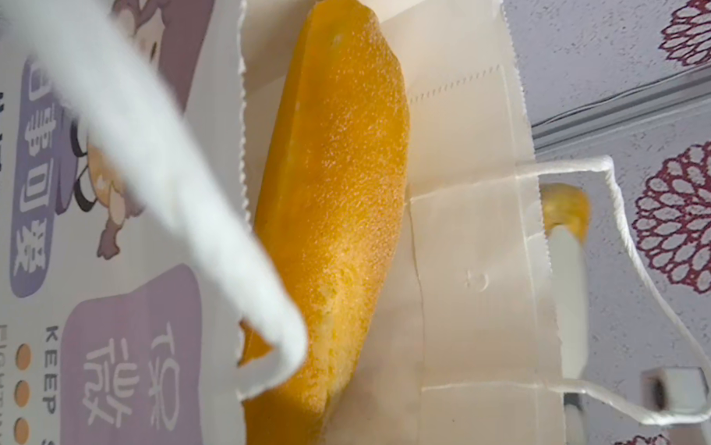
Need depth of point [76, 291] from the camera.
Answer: 13.2 centimetres.
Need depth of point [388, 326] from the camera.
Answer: 21.1 centimetres.
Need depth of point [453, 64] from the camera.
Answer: 20.5 centimetres.
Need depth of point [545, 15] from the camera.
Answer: 73.8 centimetres.
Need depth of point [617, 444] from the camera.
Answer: 80.2 centimetres.
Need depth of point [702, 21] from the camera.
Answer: 76.9 centimetres.
